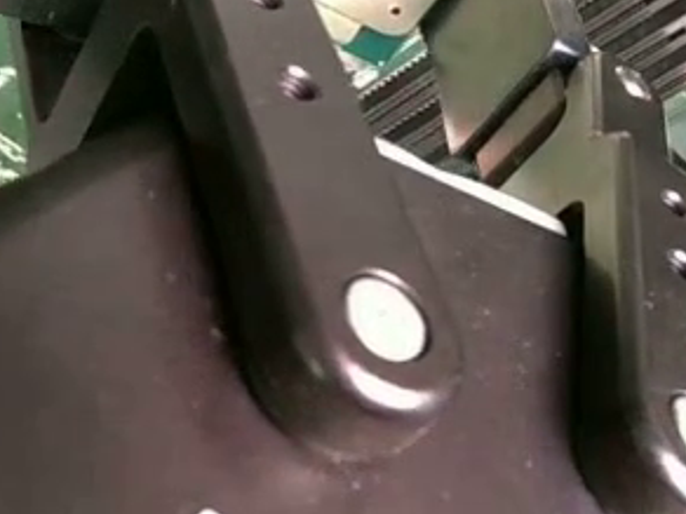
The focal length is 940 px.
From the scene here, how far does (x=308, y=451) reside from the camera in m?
0.068

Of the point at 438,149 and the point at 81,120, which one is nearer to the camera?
the point at 81,120

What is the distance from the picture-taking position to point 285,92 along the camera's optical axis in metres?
0.083

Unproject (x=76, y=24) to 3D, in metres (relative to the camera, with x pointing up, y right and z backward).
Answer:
(0.029, -0.034, -0.119)

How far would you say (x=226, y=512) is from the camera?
6.2 centimetres

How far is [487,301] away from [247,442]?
3.2cm

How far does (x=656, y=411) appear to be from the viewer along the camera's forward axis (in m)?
0.078

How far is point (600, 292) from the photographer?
0.094 meters

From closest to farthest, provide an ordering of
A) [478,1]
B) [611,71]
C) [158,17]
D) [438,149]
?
[158,17]
[611,71]
[478,1]
[438,149]

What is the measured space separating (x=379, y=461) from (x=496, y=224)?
0.119 ft

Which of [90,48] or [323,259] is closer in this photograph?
[323,259]

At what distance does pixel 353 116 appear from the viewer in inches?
3.40

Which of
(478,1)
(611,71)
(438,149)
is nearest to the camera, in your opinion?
(611,71)

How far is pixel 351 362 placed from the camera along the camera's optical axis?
0.211ft

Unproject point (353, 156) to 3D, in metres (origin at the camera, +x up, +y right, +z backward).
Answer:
(0.009, 0.001, -0.082)

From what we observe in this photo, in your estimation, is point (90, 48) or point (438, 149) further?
point (438, 149)

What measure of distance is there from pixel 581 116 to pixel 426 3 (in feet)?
0.166

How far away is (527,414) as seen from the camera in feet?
0.270

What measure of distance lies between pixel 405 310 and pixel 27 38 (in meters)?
0.073

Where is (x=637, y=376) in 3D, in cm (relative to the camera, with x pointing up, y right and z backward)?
(-1.0, 2.6, -8.1)

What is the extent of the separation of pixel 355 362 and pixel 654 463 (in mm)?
28

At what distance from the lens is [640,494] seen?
77 mm

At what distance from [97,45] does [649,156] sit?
6.5 centimetres
